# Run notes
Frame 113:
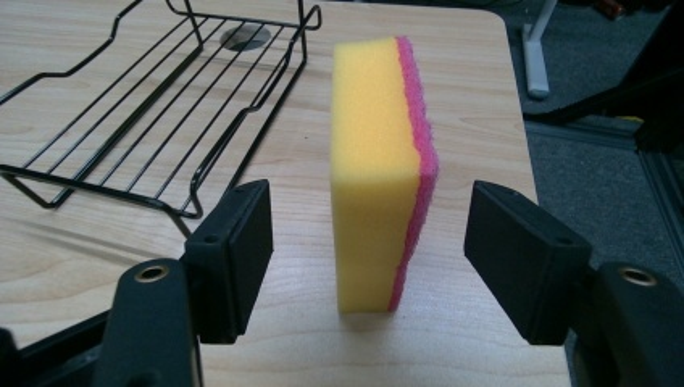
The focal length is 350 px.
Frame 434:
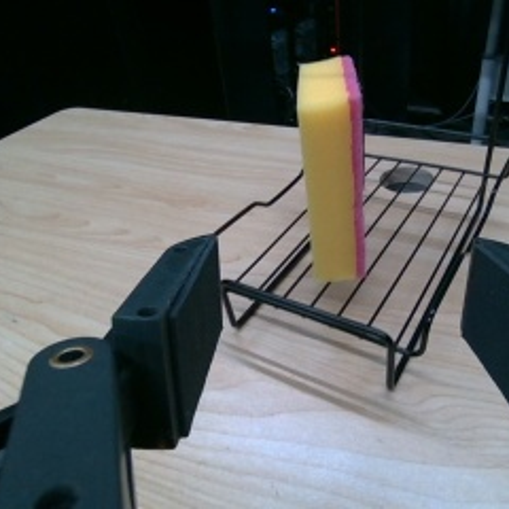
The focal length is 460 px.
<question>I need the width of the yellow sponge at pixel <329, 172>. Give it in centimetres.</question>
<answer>About 2.9 cm.</answer>
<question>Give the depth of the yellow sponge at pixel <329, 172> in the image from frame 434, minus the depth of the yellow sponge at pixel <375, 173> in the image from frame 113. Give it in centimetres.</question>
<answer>13.4 cm.</answer>
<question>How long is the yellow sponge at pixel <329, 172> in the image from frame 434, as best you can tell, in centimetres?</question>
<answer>About 12.3 cm.</answer>
